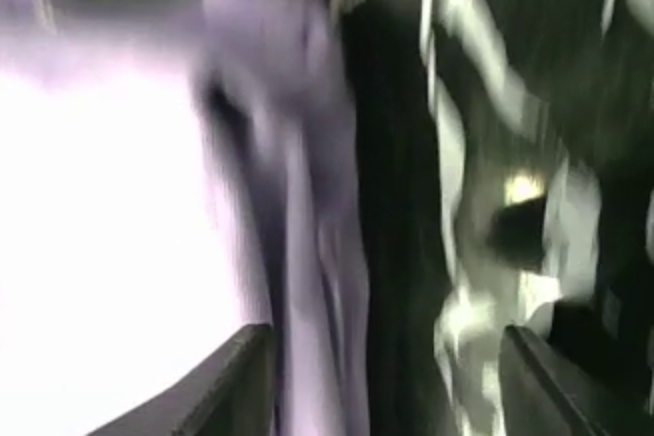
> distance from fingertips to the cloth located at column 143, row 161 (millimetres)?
68 mm
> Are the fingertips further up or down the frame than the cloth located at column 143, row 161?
down
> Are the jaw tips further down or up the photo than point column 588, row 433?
up
